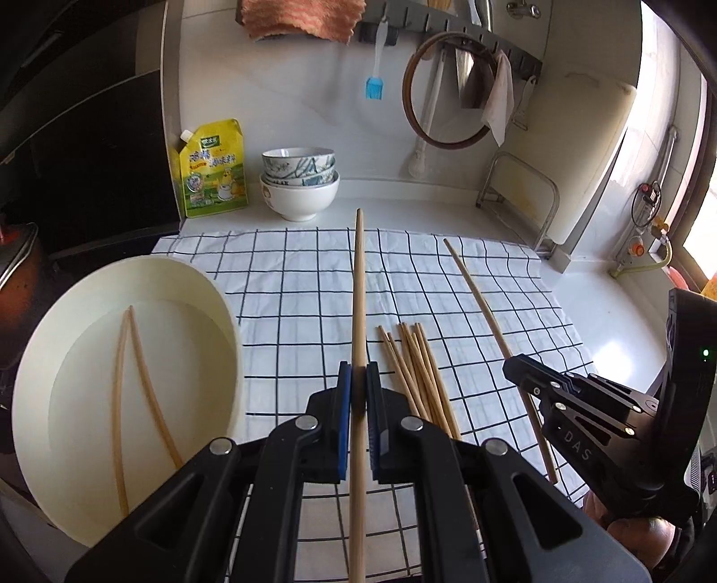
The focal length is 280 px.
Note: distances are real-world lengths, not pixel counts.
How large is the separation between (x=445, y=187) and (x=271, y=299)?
1.553 feet

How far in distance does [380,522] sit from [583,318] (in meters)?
0.482

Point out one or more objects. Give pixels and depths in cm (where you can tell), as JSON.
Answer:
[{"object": "checked cloth", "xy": [305, 278], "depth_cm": 35.3}, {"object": "yellow pouch", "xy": [213, 168], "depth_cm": 40.9}, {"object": "cream basin", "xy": [212, 291], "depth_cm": 22.0}, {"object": "long wooden chopstick", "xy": [359, 287]}, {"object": "metal rack", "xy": [555, 198], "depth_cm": 38.9}]

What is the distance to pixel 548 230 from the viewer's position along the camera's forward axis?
429 millimetres

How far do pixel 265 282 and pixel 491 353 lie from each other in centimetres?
30.0

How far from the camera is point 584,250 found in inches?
18.06

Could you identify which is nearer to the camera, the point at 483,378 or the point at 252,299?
the point at 483,378

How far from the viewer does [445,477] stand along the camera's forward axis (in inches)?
2.09

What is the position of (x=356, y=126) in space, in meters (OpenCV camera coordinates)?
(-0.004, -0.330, 0.445)

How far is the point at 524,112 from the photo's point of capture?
40.5 cm

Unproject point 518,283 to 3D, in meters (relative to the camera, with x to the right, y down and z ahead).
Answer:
(0.277, -0.029, 0.415)

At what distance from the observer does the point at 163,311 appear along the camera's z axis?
0.251m

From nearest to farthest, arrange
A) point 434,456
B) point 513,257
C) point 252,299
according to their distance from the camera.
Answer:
point 434,456
point 252,299
point 513,257

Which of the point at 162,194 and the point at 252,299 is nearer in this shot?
the point at 252,299

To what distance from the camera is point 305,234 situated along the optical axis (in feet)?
1.308

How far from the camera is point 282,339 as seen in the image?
28.4cm

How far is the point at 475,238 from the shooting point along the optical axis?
438mm

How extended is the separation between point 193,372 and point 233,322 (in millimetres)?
79
